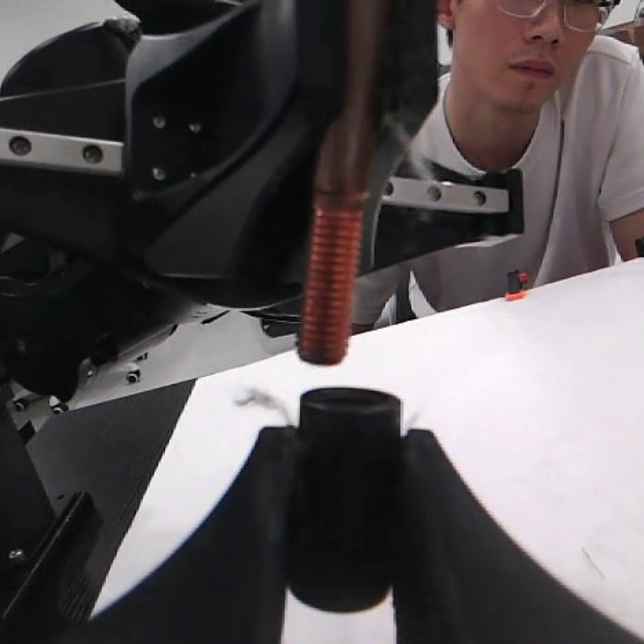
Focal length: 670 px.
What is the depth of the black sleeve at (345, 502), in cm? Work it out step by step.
Physical span ≈ 3.4 cm
Edges: (340, 613), (352, 389)
Span in pixels = √((352 - 340)² + (613 - 389)²) = 224 px
Depth = focal length · physical span / span in pixels = 670 · 3.4 / 224 = 10.2 cm
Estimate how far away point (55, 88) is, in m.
0.166
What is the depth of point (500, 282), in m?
0.745
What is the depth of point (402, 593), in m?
0.093
